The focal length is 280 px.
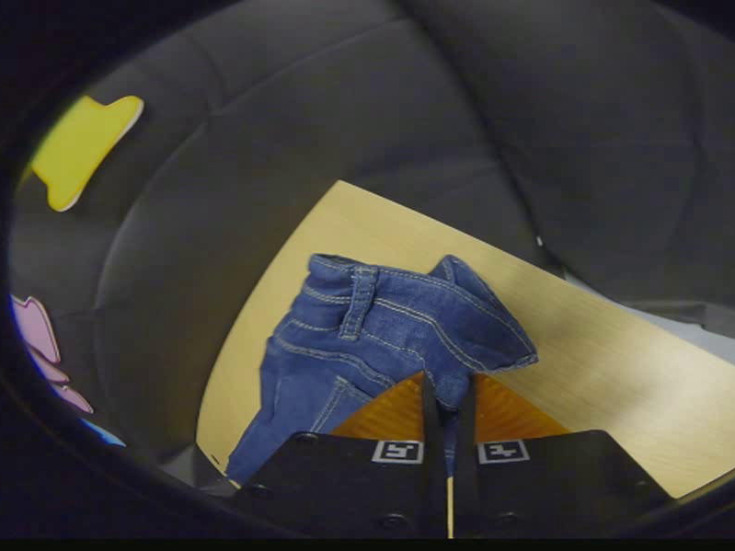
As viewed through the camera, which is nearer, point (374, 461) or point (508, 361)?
point (374, 461)

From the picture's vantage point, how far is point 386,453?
0.067 meters

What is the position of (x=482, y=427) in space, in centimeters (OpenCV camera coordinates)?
(3.8, 6.4, 8.1)

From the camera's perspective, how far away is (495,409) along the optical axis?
92 mm

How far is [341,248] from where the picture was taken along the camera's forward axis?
269 millimetres

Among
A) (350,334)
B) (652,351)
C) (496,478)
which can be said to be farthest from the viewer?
(350,334)

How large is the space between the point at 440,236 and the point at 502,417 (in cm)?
15.4

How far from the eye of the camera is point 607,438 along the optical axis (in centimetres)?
4.4

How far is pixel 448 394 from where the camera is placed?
0.406 feet

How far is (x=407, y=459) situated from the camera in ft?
0.207

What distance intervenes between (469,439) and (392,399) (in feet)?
0.144

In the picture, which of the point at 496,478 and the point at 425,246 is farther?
the point at 425,246

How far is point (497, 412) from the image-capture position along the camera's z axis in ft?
0.294

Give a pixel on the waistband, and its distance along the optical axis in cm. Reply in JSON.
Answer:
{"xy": [409, 291], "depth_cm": 17.5}

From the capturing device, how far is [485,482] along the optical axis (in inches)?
1.83

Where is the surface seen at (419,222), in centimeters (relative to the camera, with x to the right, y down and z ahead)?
(4.2, -5.0, 22.2)

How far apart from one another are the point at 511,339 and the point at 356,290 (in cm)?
10.5

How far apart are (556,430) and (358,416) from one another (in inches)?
3.06
